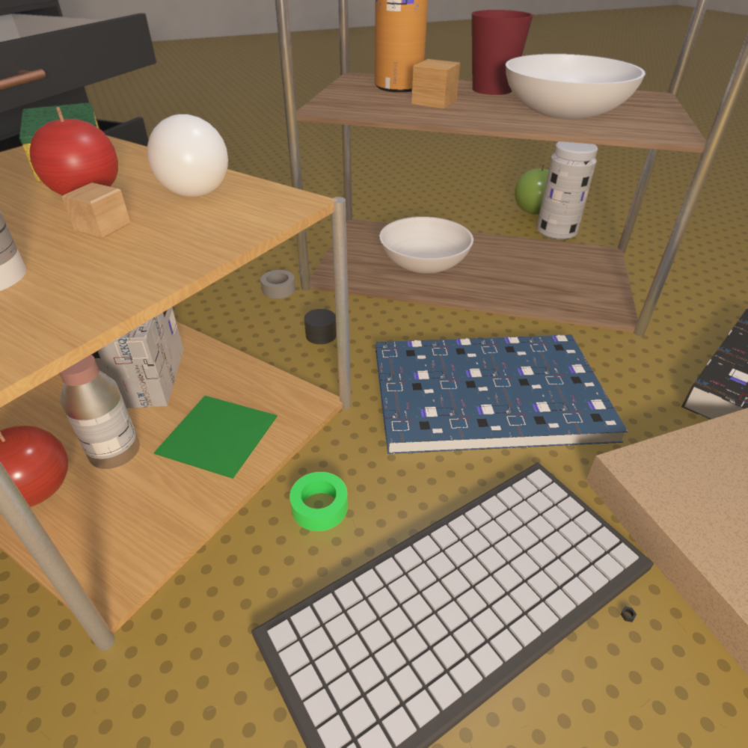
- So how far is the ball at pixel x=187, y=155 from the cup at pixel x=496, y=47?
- 0.465 meters
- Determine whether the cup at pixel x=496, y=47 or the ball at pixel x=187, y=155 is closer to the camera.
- The ball
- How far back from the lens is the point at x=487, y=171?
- 1.166 meters
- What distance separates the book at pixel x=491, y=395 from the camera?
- 0.603 meters
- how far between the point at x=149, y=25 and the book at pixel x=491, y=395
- 2.433 meters
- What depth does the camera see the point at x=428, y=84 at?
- 0.666 meters
